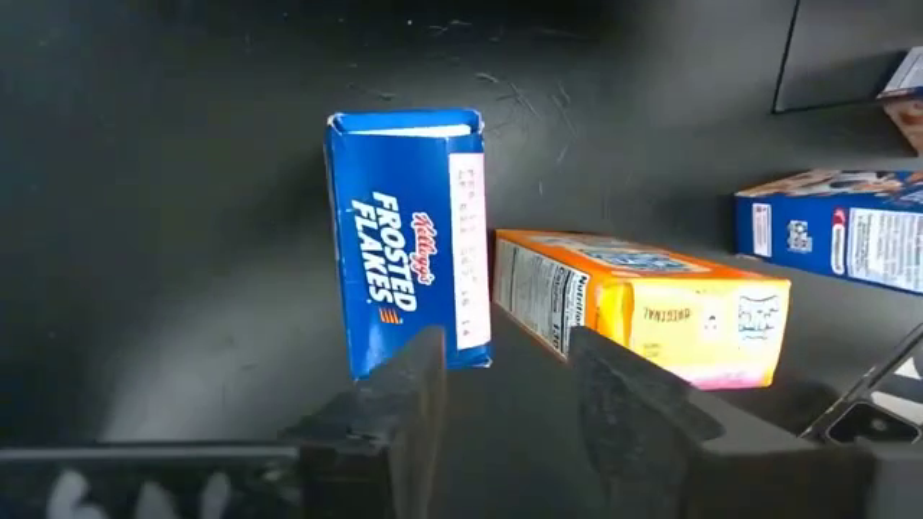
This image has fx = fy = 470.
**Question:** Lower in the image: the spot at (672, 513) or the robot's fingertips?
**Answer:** the spot at (672, 513)

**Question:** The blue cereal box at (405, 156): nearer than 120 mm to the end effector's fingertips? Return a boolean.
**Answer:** true

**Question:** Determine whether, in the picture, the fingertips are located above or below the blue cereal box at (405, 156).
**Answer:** below

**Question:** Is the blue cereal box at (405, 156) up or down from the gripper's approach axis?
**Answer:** up

